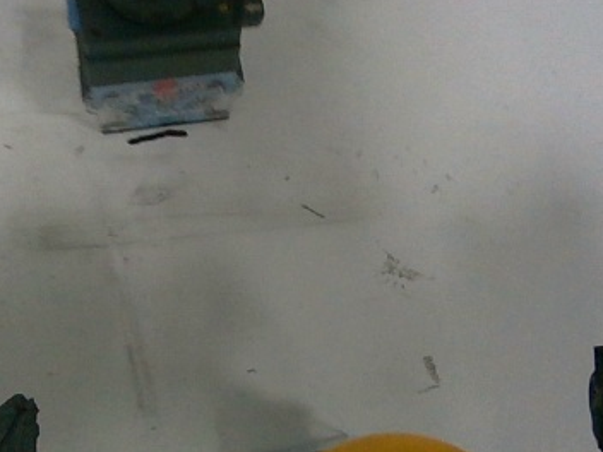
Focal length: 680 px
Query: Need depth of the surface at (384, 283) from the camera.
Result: Estimated at 16.8 cm.
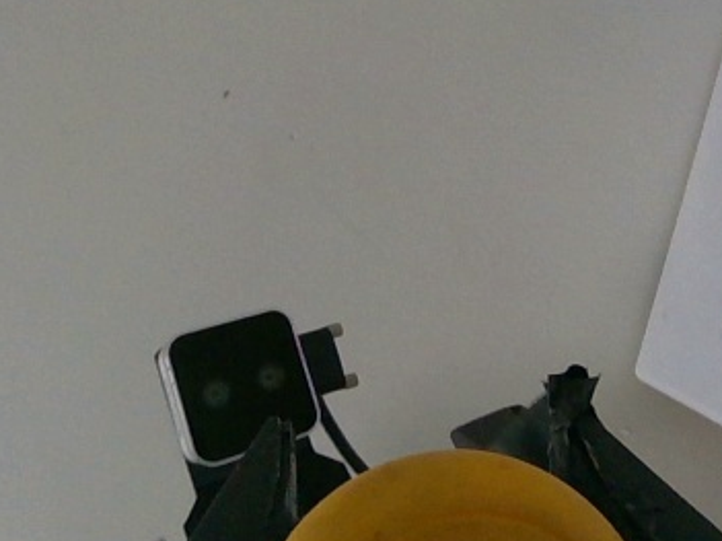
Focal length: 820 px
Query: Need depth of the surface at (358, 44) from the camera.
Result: Estimated at 72.6 cm.
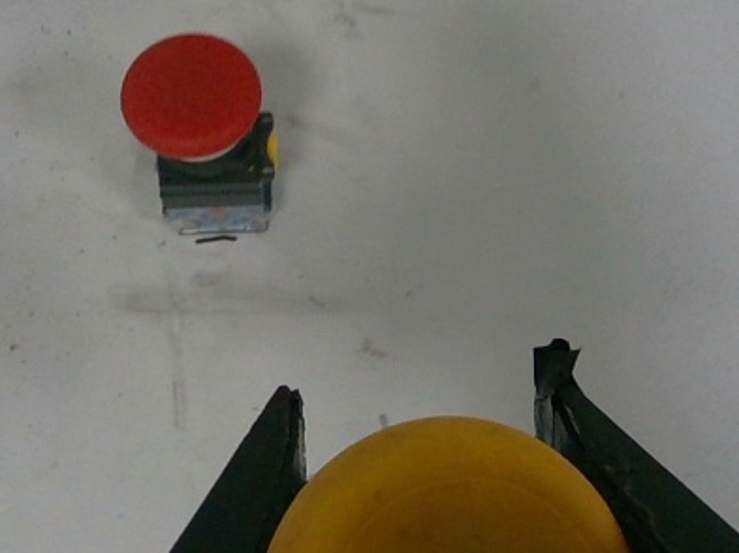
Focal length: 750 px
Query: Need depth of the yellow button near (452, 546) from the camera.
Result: Estimated at 6.8 cm.
